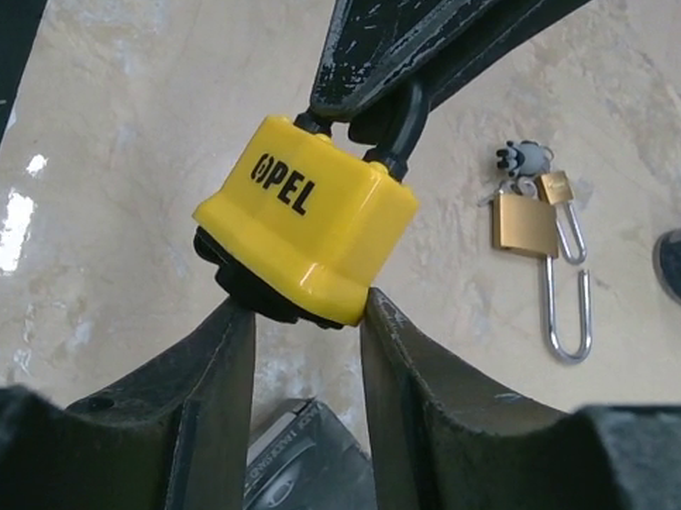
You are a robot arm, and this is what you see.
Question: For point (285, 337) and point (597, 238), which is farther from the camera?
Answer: Point (597, 238), it's more distant.

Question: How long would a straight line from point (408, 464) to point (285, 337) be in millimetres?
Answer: Somewhere around 295 millimeters.

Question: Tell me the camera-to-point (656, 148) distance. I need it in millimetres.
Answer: Its depth is about 555 millimeters.

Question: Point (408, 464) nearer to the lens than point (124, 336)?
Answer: Yes

